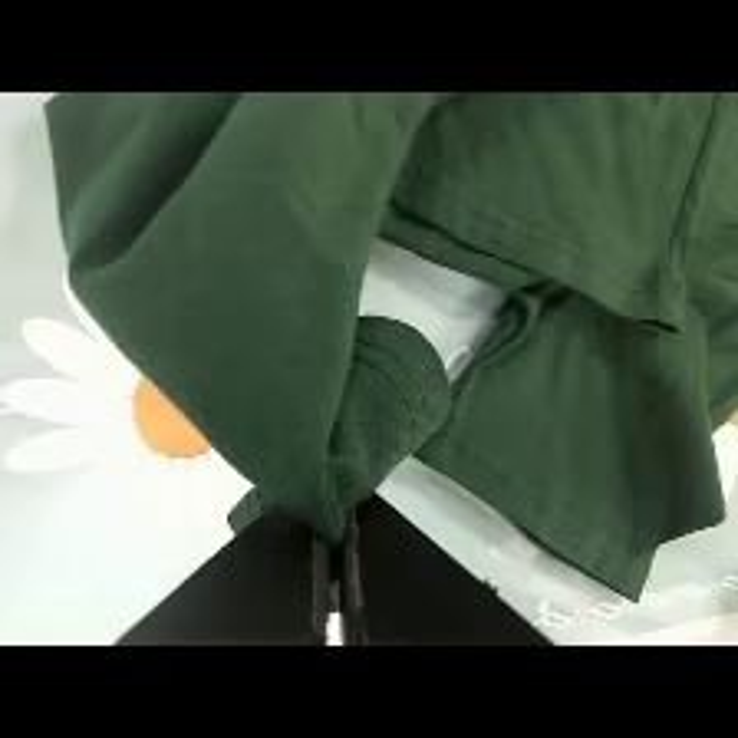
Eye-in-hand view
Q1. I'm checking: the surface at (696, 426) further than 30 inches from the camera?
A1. No

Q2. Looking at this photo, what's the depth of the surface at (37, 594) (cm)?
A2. 26.7 centimetres

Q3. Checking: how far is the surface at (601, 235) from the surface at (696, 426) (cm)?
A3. 10.5 centimetres

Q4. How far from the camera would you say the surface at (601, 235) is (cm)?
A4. 32.6 centimetres

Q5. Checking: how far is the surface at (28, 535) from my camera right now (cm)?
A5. 26.2 centimetres

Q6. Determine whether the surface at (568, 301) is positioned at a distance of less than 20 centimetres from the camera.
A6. No

